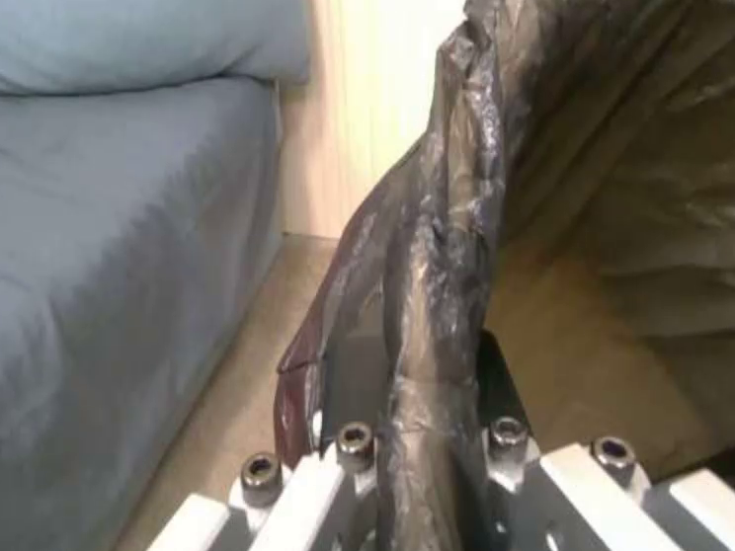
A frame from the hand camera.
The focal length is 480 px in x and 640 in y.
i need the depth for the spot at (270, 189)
The depth of the spot at (270, 189) is 80cm.
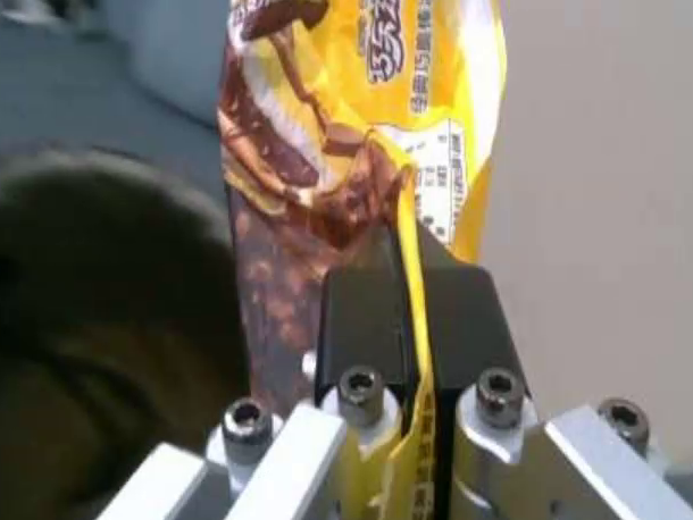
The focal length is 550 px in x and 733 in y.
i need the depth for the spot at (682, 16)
The depth of the spot at (682, 16) is 63cm.
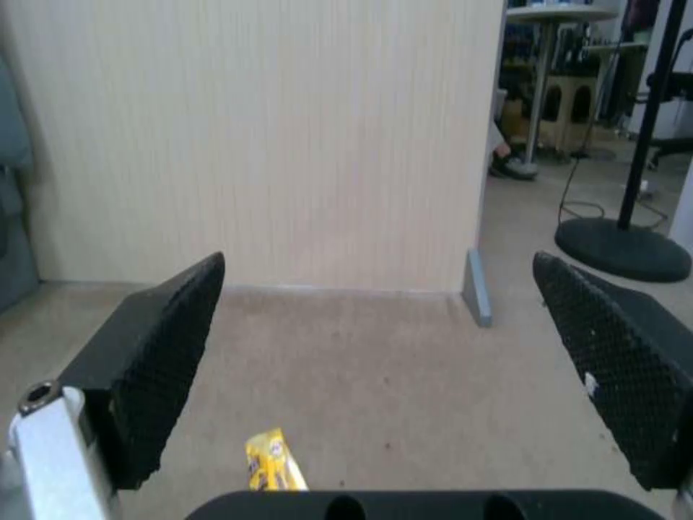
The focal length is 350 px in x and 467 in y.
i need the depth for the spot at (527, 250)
The depth of the spot at (527, 250) is 128cm.
